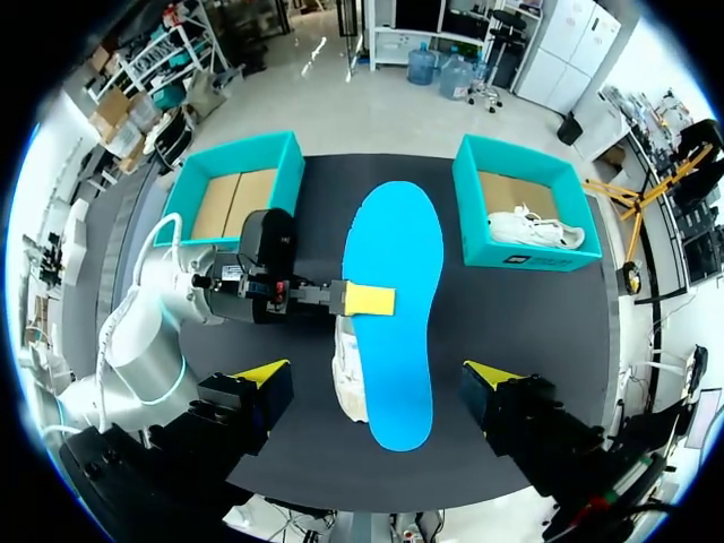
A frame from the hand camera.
<question>Between the surface at (445, 169) and the surface at (330, 386), what's the distance (cm)?</question>
<answer>63.0</answer>
<question>Estimate the distance between the camera and the surface at (445, 169). (Unit: cm)</question>
<answer>60.2</answer>
<question>How far is the surface at (330, 386) from me, looking through this camera (cm)?</question>
<answer>47.3</answer>
<question>What distance separates the surface at (363, 164) from the camera (cm)?</question>
<answer>60.3</answer>
<question>From this vantage point, how far off is the surface at (399, 337) (cm)?</question>
<answer>19.2</answer>
<question>Compare the surface at (475, 118) with the surface at (208, 306): which one is closer to the camera?</question>
<answer>surface at (208, 306)</answer>
